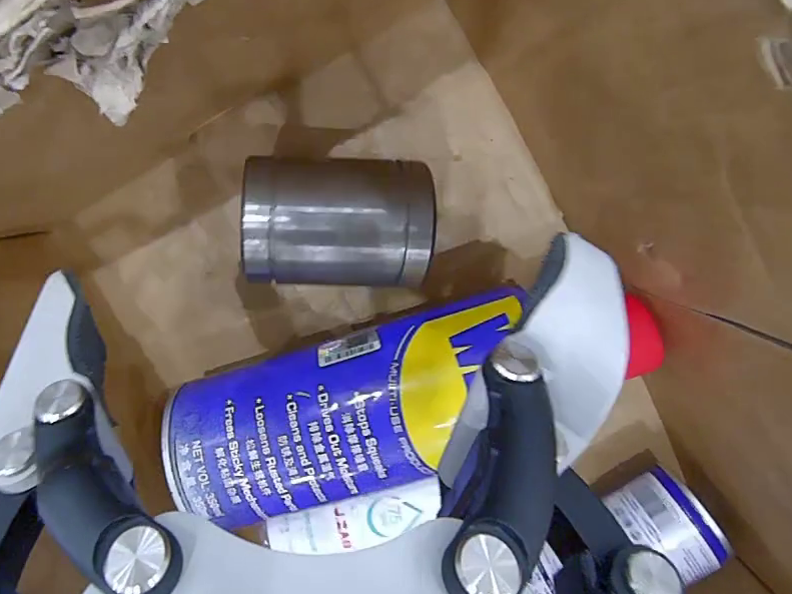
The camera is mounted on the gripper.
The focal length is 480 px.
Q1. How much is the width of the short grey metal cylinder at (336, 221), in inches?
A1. I'd estimate 1.9 inches.

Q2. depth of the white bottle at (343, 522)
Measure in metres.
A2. Roughly 0.203 metres from the viewpoint.

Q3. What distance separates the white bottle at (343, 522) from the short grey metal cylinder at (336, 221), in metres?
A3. I'd say 0.129 metres.

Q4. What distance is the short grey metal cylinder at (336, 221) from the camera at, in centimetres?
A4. Depth: 17.7 centimetres.

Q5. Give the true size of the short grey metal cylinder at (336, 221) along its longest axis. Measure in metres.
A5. I'd say 0.072 metres.

